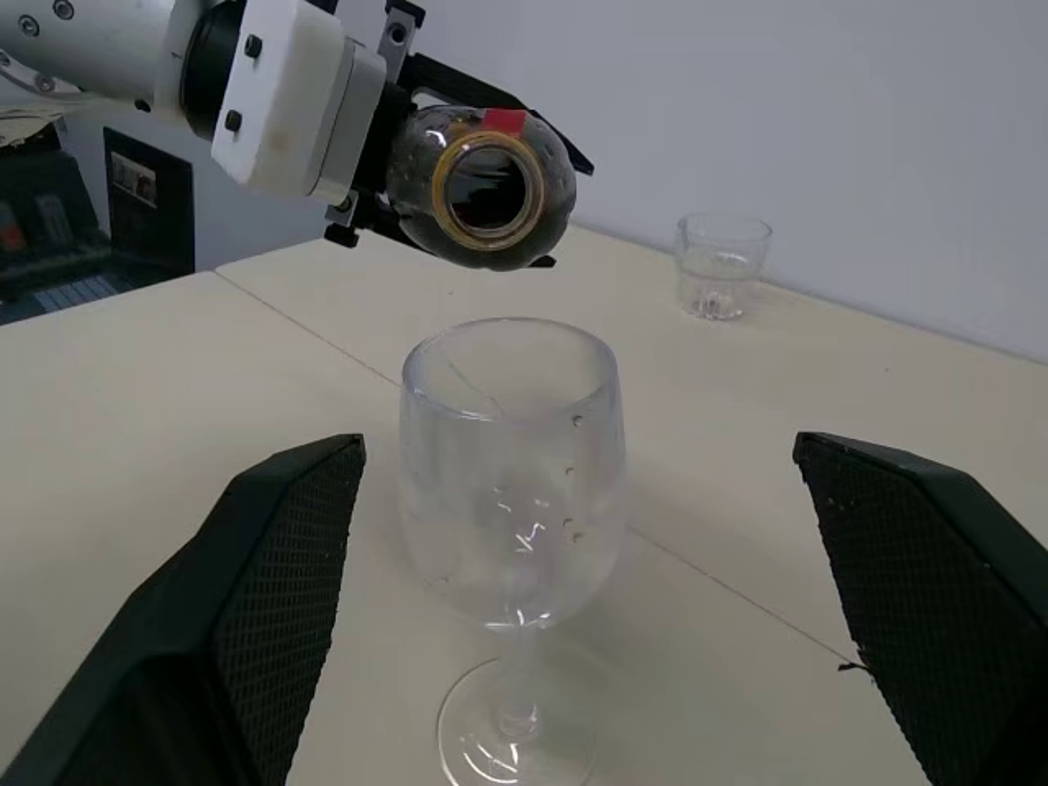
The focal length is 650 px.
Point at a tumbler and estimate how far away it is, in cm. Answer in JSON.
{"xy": [724, 266], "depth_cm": 57.5}
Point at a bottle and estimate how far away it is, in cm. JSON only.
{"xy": [487, 194], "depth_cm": 18.7}
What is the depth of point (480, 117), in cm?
18.6
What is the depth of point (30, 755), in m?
0.052
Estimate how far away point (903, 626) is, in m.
0.076
